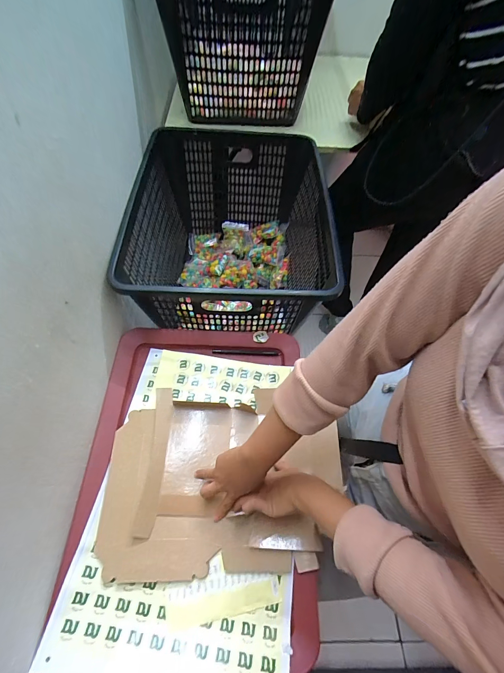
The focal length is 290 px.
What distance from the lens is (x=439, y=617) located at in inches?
8.65

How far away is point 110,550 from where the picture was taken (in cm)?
42.1

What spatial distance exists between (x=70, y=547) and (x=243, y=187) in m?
0.975

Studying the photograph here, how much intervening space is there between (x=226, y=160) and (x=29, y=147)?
0.643 meters

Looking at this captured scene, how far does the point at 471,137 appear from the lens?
55.6cm

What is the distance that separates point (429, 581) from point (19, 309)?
481 millimetres

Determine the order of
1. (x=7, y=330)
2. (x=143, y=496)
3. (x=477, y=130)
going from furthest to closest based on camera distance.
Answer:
(x=477, y=130) → (x=143, y=496) → (x=7, y=330)

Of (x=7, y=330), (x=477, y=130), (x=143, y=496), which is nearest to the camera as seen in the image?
(x=7, y=330)

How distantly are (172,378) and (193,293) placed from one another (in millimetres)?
176

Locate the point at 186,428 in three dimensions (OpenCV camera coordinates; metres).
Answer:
(-0.118, 0.168, 0.520)

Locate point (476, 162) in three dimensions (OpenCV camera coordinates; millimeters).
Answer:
(440, -337, 604)

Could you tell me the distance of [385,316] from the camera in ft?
0.848

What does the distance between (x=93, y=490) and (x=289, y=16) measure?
1.178 meters

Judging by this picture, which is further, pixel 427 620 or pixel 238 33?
pixel 238 33

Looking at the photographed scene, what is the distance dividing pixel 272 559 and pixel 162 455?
0.239 m

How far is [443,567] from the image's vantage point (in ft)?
0.833

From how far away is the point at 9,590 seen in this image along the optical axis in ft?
1.044

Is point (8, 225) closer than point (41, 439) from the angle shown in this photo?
Yes

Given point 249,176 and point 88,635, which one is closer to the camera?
point 88,635

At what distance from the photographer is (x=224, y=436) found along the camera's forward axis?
519mm

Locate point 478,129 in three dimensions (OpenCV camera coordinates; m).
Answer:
(0.397, -0.361, 0.545)

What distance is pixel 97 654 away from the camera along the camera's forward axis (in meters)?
0.360

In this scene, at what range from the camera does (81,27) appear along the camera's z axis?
2.278 ft
